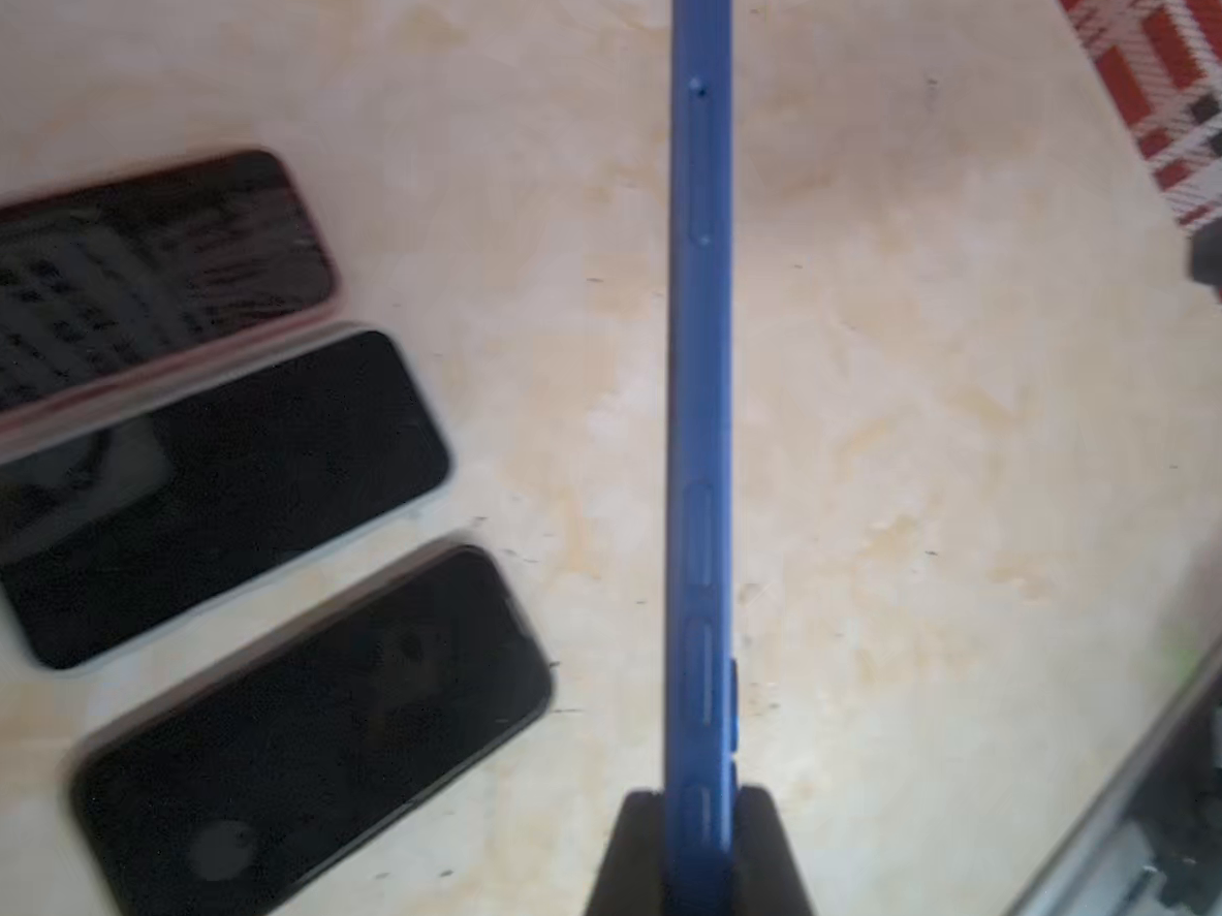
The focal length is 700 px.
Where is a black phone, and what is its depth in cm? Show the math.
Position in the image: (37, 298)
Opposite edges: (49, 198), (114, 385)
Apparent size = √((114 − 49)² + (385 − 198)²) = 198 px
Actual size ≈ 7.1 cm
Distance from the camera = focal length × actual size ÷ apparent size = 700 × 7.1 ÷ 198 = 25.1 cm
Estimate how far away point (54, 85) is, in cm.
27.7
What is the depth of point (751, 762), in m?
0.32
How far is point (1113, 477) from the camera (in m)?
0.46
